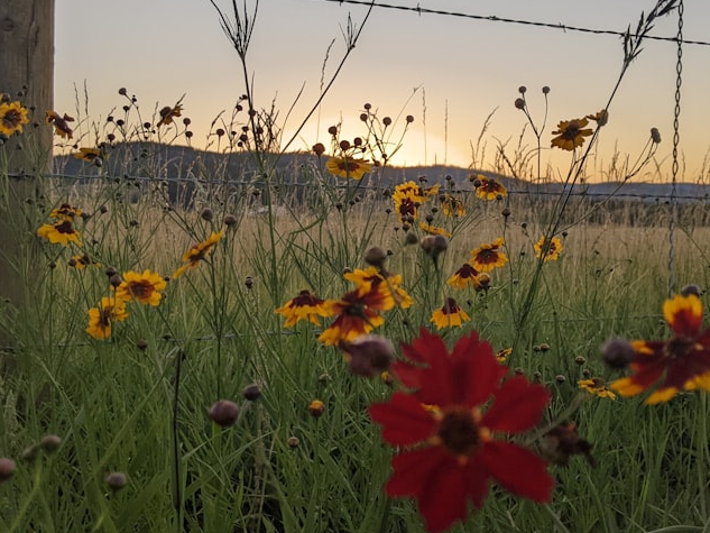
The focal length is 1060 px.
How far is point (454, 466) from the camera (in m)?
0.181
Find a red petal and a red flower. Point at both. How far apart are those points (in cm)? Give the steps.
Red petal: at (517, 469), depth ~ 17.6 cm
Red flower: at (460, 429), depth ~ 18.6 cm
Offset across the image ~ 1.0 cm
Depth offset = 18.6 - 17.6 = 1.0 cm
Total distance = sqrt(offset across the image**2 + depth offset**2) = sqrt(1.0**2 + 1.0**2) = 1.4 cm
